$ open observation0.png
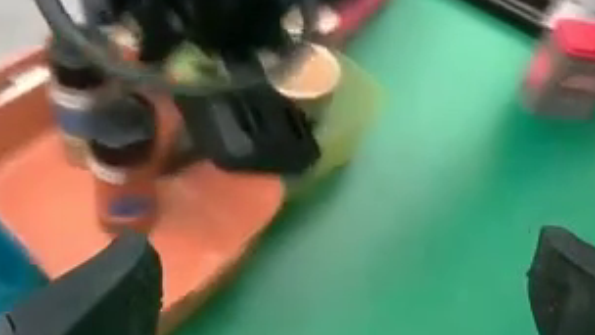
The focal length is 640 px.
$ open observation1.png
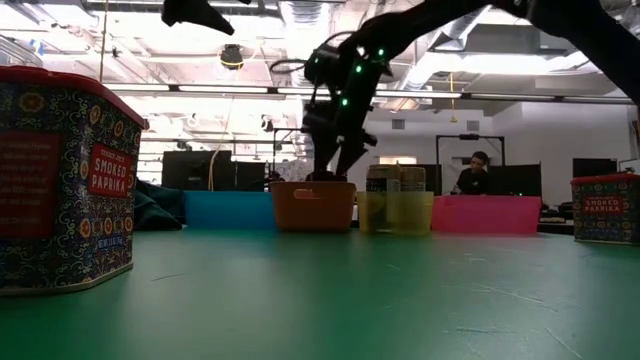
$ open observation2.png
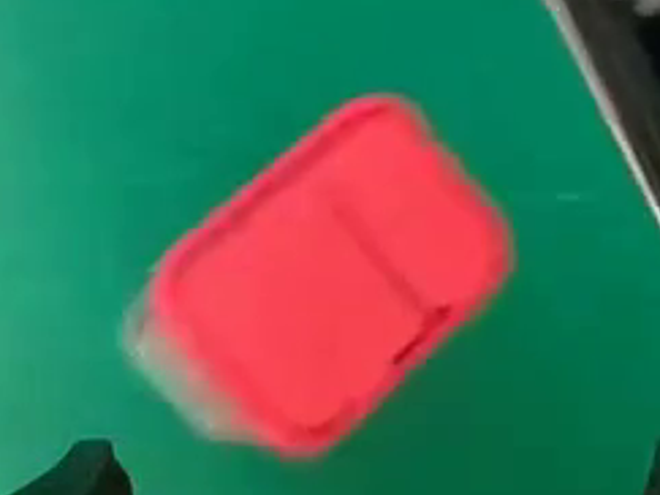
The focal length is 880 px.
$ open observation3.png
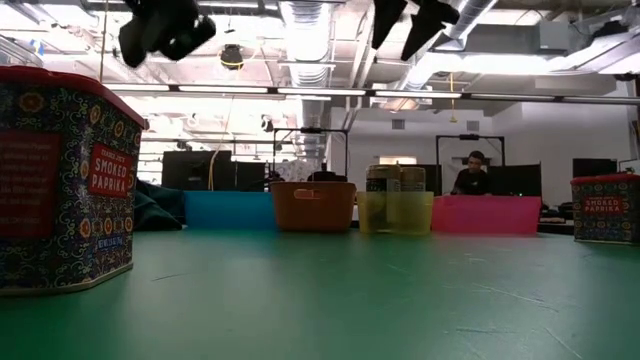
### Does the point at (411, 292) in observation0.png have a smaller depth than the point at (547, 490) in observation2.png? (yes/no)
No.

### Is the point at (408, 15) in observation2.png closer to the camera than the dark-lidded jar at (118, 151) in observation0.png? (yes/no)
Yes.

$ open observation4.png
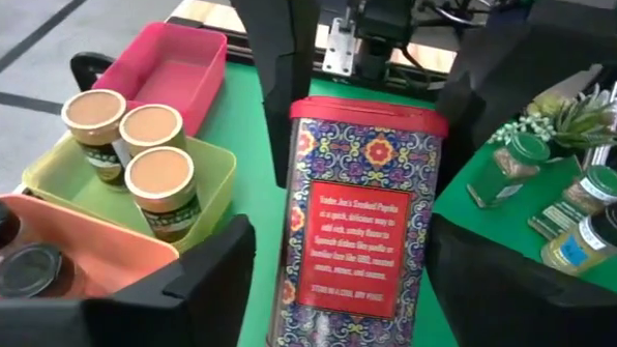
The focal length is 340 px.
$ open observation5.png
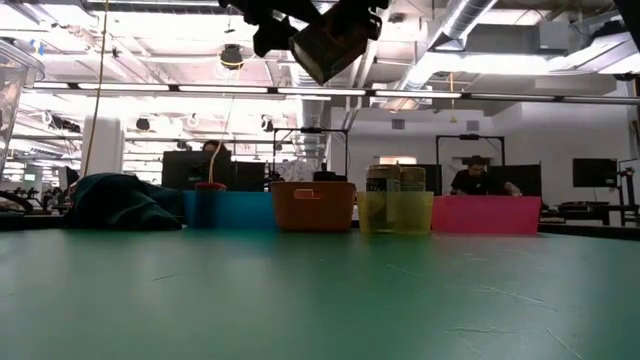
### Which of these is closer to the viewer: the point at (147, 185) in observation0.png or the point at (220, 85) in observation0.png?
point at (220, 85) in observation0.png

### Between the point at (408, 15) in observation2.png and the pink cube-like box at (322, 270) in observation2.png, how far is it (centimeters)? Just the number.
13.6

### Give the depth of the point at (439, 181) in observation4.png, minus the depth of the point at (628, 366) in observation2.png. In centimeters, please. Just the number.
-16.4

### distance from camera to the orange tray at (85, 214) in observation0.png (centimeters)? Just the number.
45.1

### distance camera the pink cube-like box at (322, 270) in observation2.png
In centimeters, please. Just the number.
16.5

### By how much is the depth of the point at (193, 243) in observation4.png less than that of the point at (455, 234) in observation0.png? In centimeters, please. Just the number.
16.3

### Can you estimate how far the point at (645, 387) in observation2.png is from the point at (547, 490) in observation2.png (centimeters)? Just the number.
4.7

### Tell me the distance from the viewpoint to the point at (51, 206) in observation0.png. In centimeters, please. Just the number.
45.1

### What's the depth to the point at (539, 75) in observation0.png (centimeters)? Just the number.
57.9

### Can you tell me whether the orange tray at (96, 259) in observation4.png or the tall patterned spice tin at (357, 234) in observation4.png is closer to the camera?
tall patterned spice tin

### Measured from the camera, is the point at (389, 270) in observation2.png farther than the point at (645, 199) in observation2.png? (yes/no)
No.

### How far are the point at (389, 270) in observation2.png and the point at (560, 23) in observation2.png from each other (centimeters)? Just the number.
15.8

